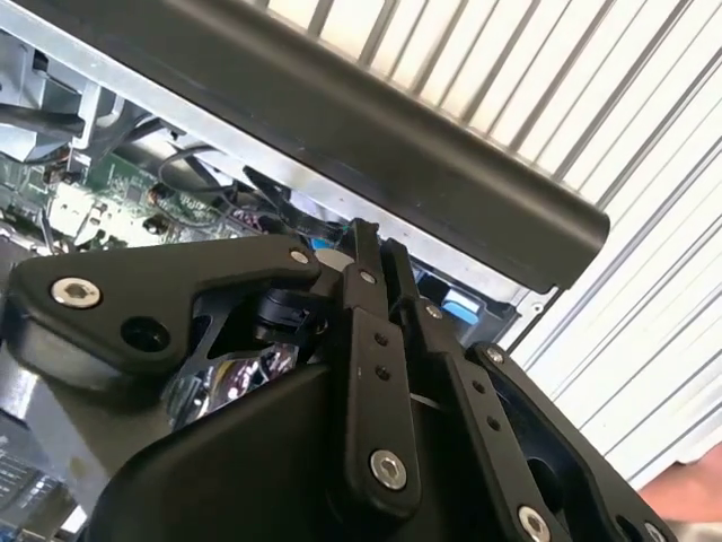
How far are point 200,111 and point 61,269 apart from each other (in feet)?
0.362

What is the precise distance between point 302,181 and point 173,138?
114 mm

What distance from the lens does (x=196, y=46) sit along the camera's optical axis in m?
0.158

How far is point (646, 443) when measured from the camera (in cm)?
39.9

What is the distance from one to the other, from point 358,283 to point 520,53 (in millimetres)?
232

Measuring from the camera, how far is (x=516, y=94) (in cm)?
28.8

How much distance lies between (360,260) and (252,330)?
0.040 metres

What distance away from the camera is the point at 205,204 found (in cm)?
34.7

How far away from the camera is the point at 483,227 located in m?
0.170

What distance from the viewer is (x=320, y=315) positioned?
0.376 ft

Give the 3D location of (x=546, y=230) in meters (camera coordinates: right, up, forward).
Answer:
(0.071, 0.014, 0.169)

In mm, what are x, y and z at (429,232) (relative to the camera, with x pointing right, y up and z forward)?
(27, 14, 174)

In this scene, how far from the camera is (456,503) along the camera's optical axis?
7.5 centimetres

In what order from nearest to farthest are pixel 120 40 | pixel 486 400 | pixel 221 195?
pixel 486 400 < pixel 120 40 < pixel 221 195

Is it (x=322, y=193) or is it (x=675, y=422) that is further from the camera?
(x=675, y=422)

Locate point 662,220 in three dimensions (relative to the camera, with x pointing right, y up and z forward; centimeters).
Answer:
(21.5, 3.4, 31.3)

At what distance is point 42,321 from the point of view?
0.065 m

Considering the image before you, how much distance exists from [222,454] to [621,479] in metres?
0.081

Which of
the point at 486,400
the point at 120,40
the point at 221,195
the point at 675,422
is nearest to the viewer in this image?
the point at 486,400

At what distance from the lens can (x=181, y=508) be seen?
56 millimetres

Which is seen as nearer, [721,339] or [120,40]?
[120,40]

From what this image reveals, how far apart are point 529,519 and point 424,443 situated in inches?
0.90

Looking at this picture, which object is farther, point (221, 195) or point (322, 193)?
point (221, 195)
